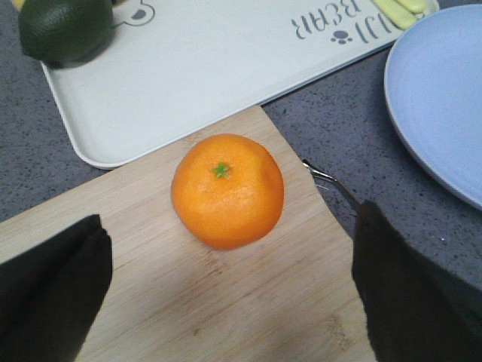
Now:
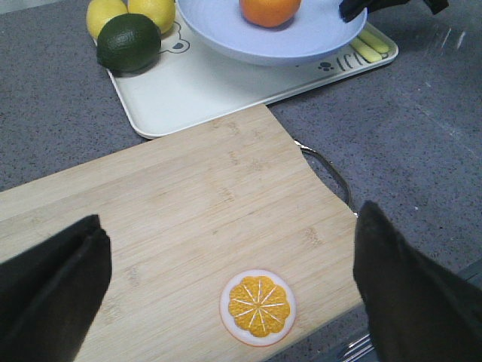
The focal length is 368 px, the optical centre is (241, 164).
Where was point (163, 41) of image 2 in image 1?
[116, 8]
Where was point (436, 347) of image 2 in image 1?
on the gripper
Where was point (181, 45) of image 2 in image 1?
[144, 13]
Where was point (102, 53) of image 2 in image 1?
[27, 41]
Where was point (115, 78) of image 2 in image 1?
[52, 72]
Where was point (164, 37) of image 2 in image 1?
[118, 3]
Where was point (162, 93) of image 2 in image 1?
[118, 92]
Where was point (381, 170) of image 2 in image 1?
[426, 202]
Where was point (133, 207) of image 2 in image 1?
hidden
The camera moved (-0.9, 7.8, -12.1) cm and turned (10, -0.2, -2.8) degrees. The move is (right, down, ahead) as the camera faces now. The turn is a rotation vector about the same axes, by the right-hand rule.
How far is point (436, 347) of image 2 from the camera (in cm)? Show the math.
Match in image 1: it moves with the camera, so can't triangulate
Depth by eye ≈ 7.2 cm
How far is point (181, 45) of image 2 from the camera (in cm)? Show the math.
Match in image 1: (144, 13)
Lens distortion: small
Corrected for the turn = (144, 13) rotated by (-10, 0.2, 2.8) degrees = (156, 80)
Parallax in y = 80 − 45 = 35 px
Pixels from centre = 80 − 164 = -84 px
Depth = (focal length × move down − pixels from centre × move ahead) / parallax = (368 × 7.8 − (-84) × (-12.1)) / 35 = (2870.4 − 1016.4) / 35 = 1854 / 35 = 53.0 cm
